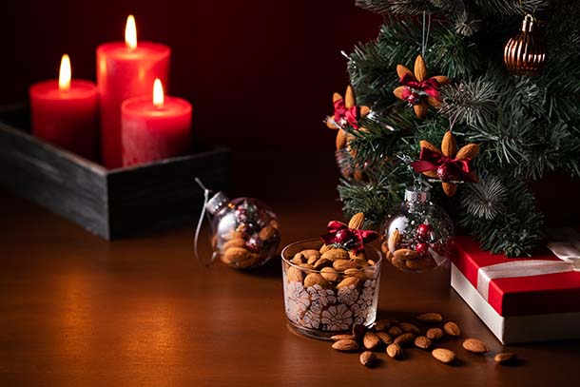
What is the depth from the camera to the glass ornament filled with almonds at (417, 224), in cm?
138.7
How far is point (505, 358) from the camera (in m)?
1.283
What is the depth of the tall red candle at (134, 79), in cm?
168.9
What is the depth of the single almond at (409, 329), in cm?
133.2
